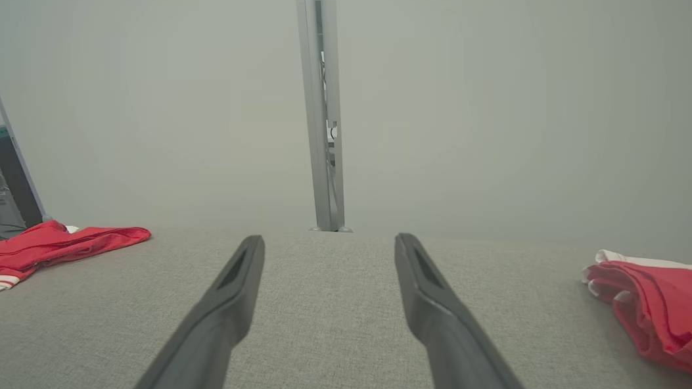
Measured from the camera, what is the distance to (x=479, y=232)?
29.08 inches

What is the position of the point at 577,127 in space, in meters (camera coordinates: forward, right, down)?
(0.629, 0.426, -0.124)

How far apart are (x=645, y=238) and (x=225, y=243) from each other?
2.623 feet

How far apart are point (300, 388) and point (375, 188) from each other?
1.851 ft

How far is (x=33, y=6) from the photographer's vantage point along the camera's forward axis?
76.5cm

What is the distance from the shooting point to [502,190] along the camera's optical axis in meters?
0.70

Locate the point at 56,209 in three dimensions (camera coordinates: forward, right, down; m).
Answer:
(1.001, -0.961, 0.049)

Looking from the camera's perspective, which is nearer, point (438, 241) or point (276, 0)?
point (438, 241)

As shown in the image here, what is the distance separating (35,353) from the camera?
266 mm

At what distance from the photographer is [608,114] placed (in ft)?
2.00

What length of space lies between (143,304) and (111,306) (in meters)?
0.04

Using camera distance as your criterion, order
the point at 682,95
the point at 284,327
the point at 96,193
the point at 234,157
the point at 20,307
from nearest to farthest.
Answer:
the point at 284,327
the point at 20,307
the point at 682,95
the point at 234,157
the point at 96,193

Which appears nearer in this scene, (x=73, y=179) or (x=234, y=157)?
(x=234, y=157)

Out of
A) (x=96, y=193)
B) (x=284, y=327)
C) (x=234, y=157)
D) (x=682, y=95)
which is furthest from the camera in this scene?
(x=96, y=193)

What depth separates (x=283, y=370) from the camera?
0.25 metres

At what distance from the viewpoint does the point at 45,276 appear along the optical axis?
393 mm

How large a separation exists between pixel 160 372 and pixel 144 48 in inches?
35.48

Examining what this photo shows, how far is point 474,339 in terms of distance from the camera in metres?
0.07

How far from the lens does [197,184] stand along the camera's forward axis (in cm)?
84.6

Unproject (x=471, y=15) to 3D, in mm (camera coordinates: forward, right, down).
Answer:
(611, 223, -319)

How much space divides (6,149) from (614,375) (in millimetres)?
2227

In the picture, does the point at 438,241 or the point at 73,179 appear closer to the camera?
the point at 438,241

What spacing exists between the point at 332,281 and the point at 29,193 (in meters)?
2.03
